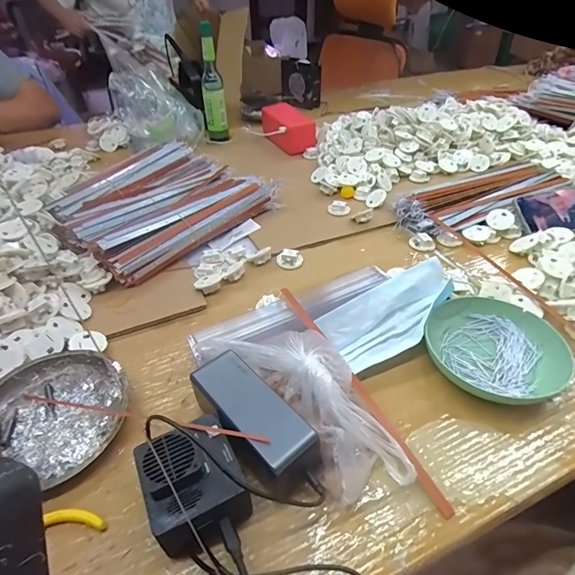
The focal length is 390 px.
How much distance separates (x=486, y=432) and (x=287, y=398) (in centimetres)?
19.3

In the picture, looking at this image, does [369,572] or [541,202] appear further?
[541,202]

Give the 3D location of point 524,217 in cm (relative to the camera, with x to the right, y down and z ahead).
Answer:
(37.2, -10.9, 61.2)

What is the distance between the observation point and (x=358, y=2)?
131.7 centimetres

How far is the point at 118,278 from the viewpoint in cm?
51.2

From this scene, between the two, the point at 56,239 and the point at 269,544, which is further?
the point at 56,239

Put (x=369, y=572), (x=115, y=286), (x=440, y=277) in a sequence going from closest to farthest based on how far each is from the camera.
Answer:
(x=369, y=572) < (x=440, y=277) < (x=115, y=286)

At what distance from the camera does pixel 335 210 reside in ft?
2.22

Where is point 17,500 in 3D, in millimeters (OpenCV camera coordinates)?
(-107, 84, 153)

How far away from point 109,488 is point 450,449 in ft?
1.01

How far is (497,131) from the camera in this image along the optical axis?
85.1 centimetres

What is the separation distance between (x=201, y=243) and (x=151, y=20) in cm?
130.6

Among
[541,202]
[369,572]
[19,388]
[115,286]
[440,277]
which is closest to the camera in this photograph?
[369,572]

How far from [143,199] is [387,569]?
57.9 cm

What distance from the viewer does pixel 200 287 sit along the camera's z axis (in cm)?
51.9

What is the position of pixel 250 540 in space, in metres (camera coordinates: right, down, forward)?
(-0.029, 0.197, 0.302)

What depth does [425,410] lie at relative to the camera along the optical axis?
389 millimetres

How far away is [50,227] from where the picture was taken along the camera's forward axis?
56.8 cm

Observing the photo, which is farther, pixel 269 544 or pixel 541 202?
pixel 541 202

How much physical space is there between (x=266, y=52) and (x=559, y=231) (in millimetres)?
2307

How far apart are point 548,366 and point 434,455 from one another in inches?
6.81

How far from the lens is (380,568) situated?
286 mm

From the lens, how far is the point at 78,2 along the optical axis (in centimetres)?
140.6
